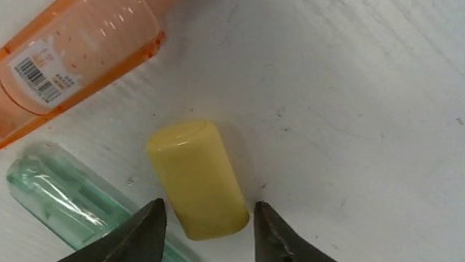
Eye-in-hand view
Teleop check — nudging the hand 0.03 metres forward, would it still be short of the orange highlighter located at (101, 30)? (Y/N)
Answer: N
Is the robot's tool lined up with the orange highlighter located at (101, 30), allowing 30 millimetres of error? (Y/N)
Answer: N
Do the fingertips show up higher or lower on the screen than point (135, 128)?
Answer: lower
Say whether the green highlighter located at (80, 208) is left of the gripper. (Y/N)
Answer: Y
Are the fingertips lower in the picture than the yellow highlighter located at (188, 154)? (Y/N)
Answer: Y
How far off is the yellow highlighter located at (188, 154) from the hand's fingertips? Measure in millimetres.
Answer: 33
